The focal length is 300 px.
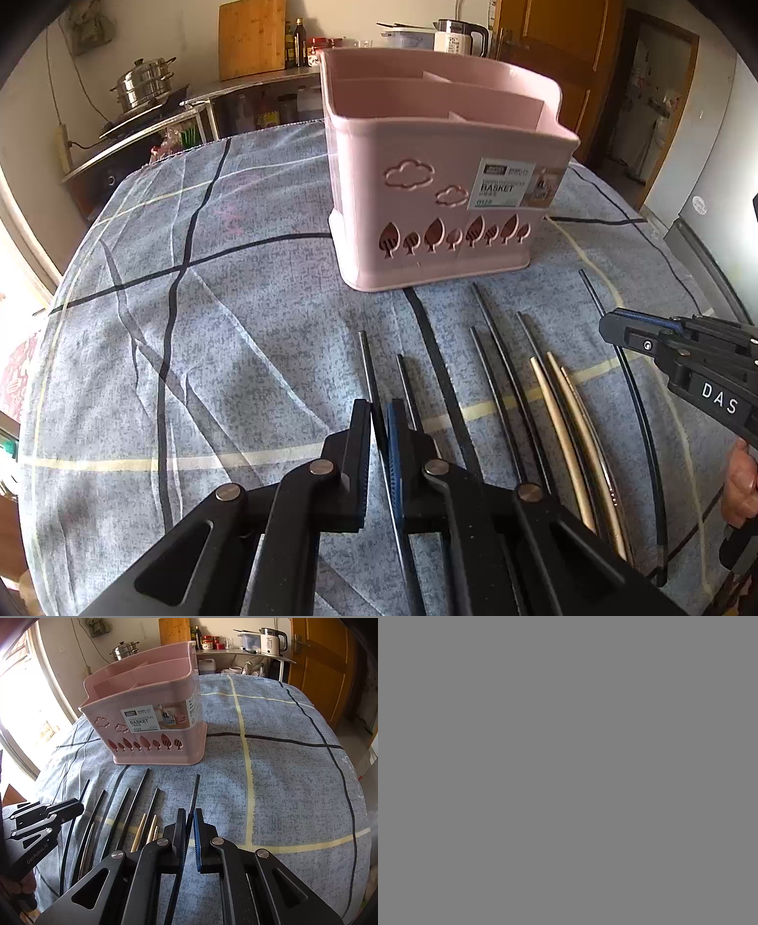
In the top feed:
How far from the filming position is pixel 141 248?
22.1 centimetres

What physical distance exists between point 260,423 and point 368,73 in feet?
0.724

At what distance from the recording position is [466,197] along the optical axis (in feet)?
0.509

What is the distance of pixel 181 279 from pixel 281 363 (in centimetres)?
11.7

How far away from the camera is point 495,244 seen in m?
0.194

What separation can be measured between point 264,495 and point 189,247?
0.735 ft

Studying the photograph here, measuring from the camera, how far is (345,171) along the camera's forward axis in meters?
0.138

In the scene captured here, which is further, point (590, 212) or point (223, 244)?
point (590, 212)

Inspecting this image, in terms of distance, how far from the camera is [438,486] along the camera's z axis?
68mm

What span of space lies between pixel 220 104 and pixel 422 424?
1.313m

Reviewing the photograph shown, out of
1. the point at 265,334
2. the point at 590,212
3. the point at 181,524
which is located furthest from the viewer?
the point at 590,212

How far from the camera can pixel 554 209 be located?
26.8cm

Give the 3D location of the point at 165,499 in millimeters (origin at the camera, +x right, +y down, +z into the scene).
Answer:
(-113, 97, 104)

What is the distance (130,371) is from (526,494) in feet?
0.722

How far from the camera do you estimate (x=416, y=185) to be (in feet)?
0.474

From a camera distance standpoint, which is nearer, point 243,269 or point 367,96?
point 367,96

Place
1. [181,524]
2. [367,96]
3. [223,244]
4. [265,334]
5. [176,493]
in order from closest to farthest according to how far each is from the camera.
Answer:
[181,524] → [176,493] → [367,96] → [265,334] → [223,244]

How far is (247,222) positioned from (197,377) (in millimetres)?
141

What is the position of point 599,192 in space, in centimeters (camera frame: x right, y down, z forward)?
(30.7, -16.9, 31.8)

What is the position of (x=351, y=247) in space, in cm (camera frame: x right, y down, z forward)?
(-1.6, -3.6, 17.9)

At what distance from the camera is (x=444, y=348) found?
166 mm

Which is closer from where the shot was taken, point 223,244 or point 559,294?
point 559,294

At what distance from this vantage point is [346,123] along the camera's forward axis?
0.111m
